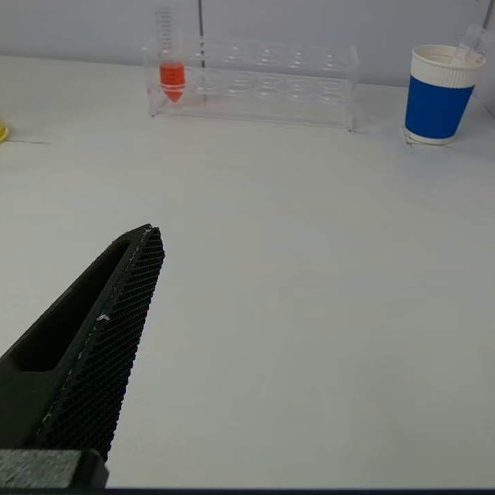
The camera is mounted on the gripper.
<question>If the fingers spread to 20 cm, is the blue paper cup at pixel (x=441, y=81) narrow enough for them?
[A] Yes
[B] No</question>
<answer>A</answer>
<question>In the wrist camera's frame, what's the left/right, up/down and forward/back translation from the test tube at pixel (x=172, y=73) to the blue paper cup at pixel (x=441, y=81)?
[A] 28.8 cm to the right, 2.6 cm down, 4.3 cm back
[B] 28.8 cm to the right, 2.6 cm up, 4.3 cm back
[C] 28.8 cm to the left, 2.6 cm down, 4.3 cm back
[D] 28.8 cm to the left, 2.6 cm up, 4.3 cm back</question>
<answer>A</answer>
